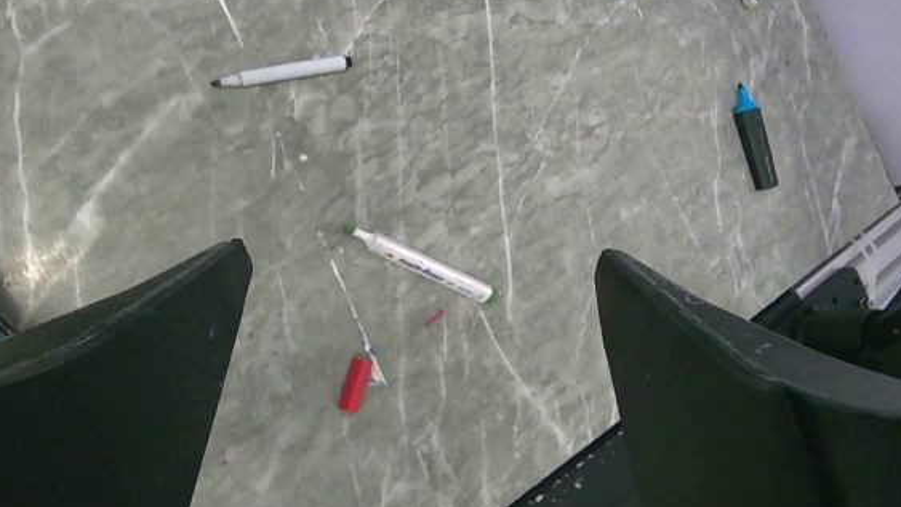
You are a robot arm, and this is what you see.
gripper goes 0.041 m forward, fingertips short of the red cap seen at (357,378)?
yes
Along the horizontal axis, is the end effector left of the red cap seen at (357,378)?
no
